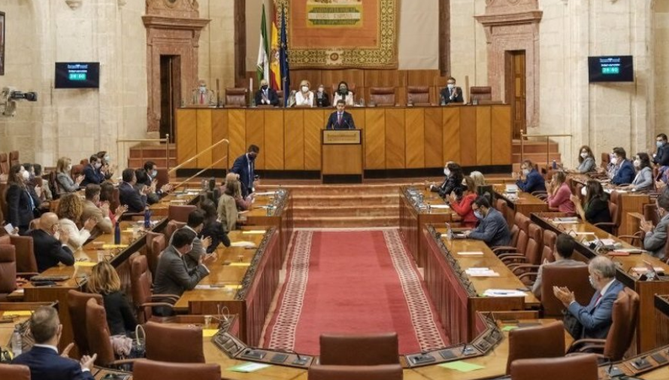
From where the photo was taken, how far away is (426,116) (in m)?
22.9

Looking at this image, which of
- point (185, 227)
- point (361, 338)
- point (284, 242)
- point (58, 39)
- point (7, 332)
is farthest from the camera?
point (58, 39)

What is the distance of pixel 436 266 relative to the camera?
514 inches

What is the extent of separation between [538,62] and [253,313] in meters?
16.2

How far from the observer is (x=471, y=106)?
908 inches

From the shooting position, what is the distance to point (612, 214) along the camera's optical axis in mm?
16366

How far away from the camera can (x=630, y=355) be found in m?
9.90

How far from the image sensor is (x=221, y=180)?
23.0 metres

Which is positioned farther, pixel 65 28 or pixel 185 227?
pixel 65 28

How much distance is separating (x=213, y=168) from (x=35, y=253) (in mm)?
11637

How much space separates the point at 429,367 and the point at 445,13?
2090 centimetres

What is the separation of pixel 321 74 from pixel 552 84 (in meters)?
5.50

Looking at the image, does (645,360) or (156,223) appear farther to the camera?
(156,223)

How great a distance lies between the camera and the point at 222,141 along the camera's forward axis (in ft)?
73.5

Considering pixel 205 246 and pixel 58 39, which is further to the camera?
pixel 58 39

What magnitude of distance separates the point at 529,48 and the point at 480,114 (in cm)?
339

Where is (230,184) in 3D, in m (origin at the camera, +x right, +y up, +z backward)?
(-1.31, 0.07, -15.65)

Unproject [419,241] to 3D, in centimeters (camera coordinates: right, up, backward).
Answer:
(109, -66, -1603)

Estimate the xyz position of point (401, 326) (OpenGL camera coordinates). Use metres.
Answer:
(0.67, -1.37, -12.47)

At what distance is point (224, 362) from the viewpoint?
7.72 m

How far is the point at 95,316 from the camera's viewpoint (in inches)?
321

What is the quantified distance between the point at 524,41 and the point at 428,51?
2.76m

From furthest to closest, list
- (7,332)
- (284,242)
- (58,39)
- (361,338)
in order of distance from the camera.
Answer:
(58,39), (284,242), (7,332), (361,338)
